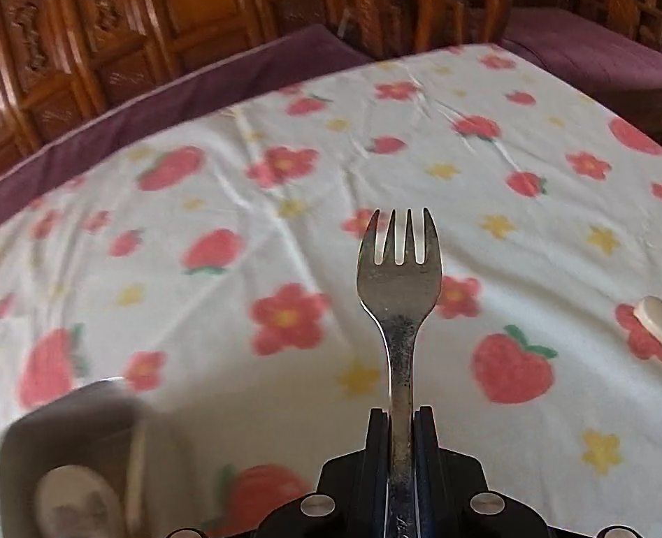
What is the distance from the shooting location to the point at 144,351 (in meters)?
0.28

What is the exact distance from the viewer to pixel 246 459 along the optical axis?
0.22 metres

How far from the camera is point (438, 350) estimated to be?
24.6 cm

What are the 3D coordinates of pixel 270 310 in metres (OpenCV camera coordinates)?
(-0.041, 0.027, 0.288)

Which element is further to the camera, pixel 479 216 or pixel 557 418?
pixel 479 216

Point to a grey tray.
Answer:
[17,453]

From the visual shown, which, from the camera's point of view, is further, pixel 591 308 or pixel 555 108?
pixel 555 108

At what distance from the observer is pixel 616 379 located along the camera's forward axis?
0.21 meters

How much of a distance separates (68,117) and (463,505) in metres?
1.25

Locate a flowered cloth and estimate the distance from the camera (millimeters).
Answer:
(276,397), 244 millimeters

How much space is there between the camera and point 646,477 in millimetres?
165

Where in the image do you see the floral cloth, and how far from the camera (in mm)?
[542, 201], 317 mm

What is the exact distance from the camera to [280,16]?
998 millimetres

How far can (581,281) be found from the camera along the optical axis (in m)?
0.26

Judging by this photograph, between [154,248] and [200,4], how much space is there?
89.2cm

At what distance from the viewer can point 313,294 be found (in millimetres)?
290

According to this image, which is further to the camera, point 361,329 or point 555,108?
point 555,108

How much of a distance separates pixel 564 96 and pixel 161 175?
0.48m

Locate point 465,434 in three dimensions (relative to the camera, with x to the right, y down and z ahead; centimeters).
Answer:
(7.0, 8.8, 20.8)

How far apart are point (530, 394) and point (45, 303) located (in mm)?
410

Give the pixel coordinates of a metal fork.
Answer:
(399,285)
